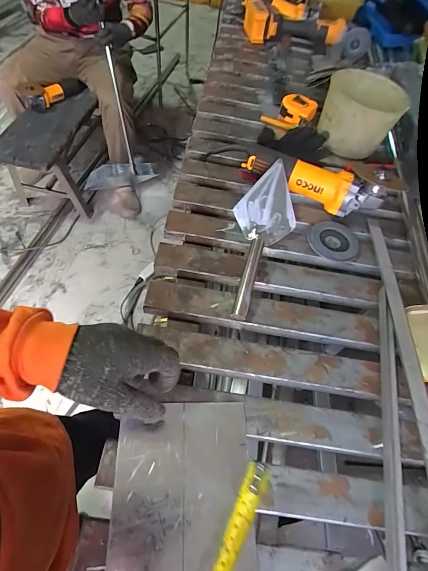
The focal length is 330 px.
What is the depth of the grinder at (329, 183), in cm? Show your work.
Endpoints: (241, 164), (404, 191)
True span ≈ 30.9 cm
Span in pixels = sqrt((404 - 241)^2 + (191 - 164)^2) = 165 px
Depth = focal length * true span / span in pixels = 330 * 30.9 / 165 = 61.8 cm
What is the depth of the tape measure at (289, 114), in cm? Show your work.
Endpoints: (260, 120), (317, 103)
True span ≈ 14.1 cm
Span in pixels = sqrt((317 - 260)^2 + (120 - 103)^2) = 59 px
Depth = focal length * true span / span in pixels = 330 * 14.1 / 59 = 78.9 cm
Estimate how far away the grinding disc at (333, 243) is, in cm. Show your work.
Endpoints: (307, 241), (359, 241)
True span ≈ 9.2 cm
Span in pixels = 359 - 307 = 52 px
Depth = focal length * true span / span in pixels = 330 * 9.2 / 52 = 58.4 cm
